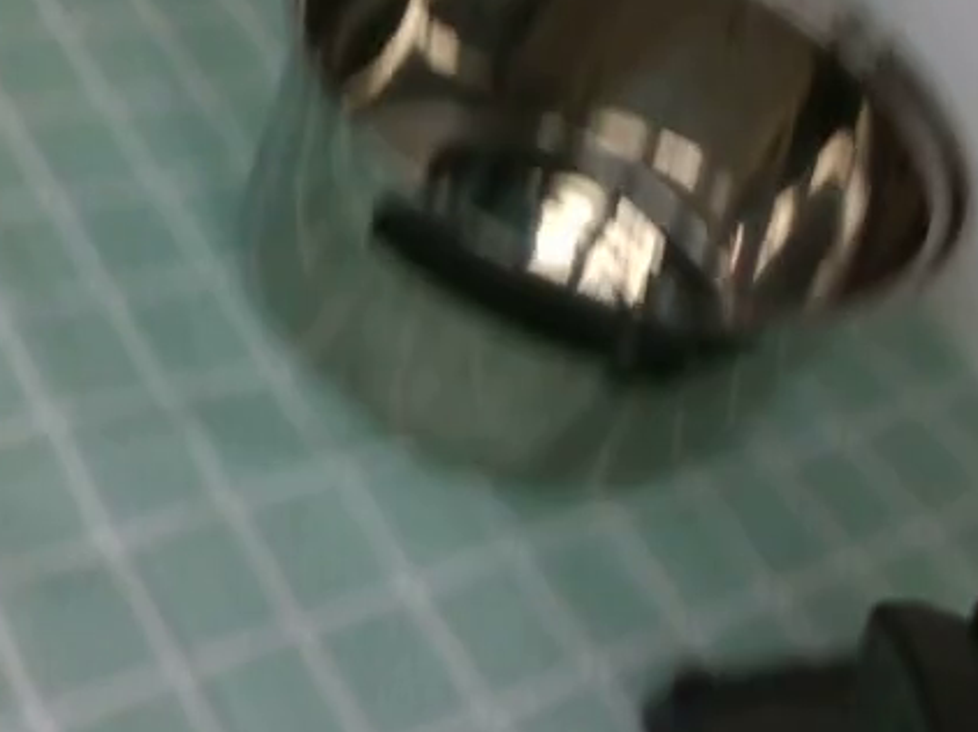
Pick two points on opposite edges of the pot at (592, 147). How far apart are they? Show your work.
Real size ~ 24.6 cm
Opposite edges: (253, 272), (881, 31)
Size in pixels = sqrt((881 - 253)**2 + (272 - 31)**2) = 673 px
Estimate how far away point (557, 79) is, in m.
0.555
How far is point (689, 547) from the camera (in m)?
0.491
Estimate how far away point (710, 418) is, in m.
0.462
